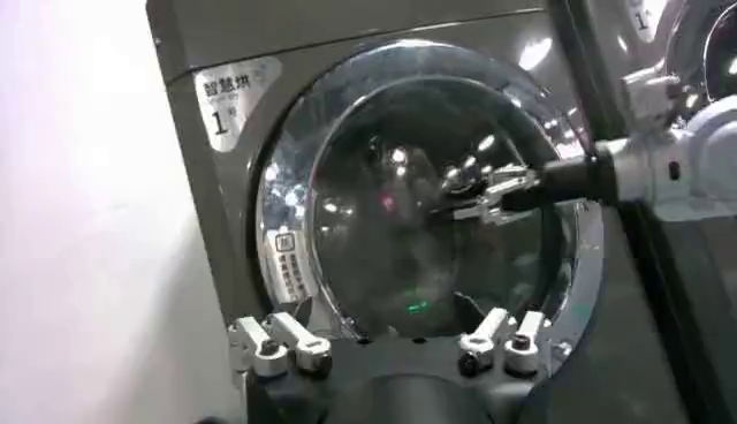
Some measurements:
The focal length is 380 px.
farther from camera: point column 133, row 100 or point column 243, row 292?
Point column 133, row 100, it's more distant.
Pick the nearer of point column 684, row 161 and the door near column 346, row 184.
Should be point column 684, row 161.
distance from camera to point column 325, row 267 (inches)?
Estimated at 21.2 inches.
